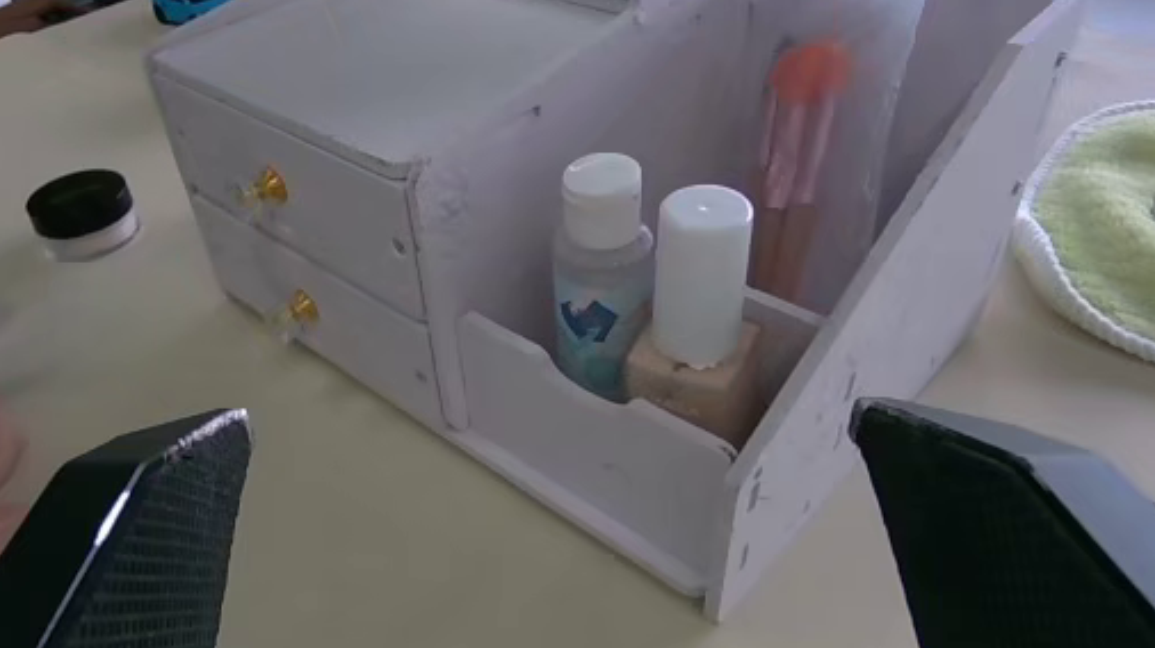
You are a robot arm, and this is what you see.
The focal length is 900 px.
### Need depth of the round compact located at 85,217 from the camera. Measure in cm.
46.4 centimetres

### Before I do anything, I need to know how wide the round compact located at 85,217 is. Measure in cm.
5.1 centimetres

